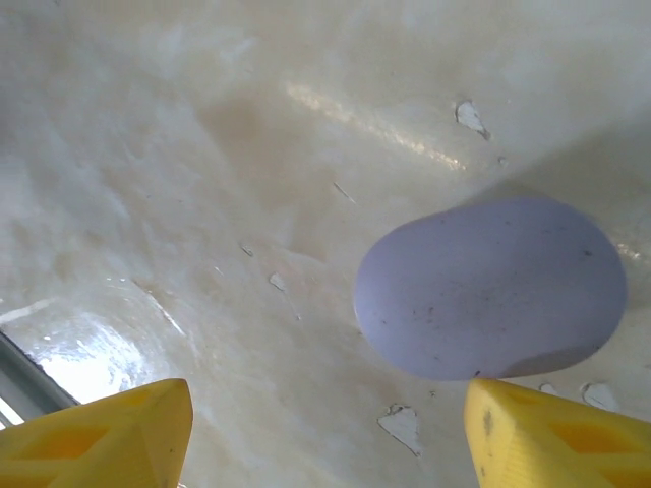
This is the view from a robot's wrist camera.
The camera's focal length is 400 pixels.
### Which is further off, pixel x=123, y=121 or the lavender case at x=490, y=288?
pixel x=123, y=121

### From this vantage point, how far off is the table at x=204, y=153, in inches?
5.8 in

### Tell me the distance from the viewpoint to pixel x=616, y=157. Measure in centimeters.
9.5 cm

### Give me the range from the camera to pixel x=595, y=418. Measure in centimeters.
7.1 cm

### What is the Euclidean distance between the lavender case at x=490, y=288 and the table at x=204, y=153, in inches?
4.3 in

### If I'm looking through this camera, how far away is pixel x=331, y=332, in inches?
5.3 in

